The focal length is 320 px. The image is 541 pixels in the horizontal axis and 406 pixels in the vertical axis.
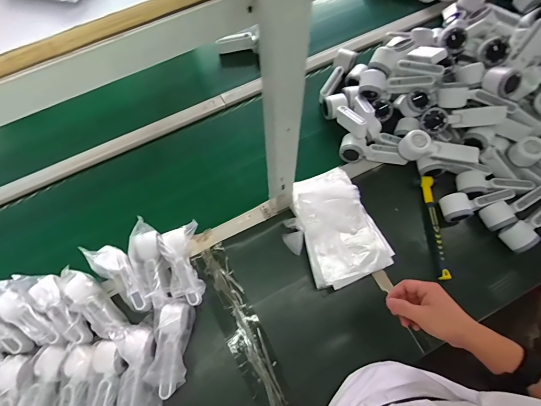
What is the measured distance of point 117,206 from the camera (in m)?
1.01

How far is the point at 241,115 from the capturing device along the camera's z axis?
23.43 inches

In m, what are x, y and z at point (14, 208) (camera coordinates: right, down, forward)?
(-0.709, 0.015, 0.900)

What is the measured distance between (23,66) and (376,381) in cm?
62.3

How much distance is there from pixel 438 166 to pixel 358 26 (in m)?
0.70

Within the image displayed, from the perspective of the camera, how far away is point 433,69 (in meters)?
0.73

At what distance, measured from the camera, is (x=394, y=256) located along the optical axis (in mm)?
703

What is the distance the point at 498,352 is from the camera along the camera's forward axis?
443mm

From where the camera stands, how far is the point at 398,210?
0.77 metres

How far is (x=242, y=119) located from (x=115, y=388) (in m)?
0.57

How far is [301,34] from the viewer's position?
1.068 ft

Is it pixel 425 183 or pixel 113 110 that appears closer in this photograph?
pixel 425 183

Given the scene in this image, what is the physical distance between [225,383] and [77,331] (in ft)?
1.02

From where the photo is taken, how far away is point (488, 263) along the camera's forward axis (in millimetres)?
716

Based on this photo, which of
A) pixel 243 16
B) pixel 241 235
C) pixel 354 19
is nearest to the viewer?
pixel 243 16

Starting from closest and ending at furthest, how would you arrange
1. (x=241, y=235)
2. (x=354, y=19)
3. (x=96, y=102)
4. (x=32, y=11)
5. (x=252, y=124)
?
(x=32, y=11), (x=252, y=124), (x=241, y=235), (x=96, y=102), (x=354, y=19)

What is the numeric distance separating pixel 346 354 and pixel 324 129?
1.764 ft

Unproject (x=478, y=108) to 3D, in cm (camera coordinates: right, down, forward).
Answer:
(46.6, -21.3, 72.9)

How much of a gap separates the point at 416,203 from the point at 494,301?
10.09 inches

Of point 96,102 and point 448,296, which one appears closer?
point 448,296

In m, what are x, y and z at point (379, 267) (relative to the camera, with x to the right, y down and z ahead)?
(0.229, 0.135, 0.683)

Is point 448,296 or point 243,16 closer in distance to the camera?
point 243,16

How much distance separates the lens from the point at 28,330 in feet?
2.07
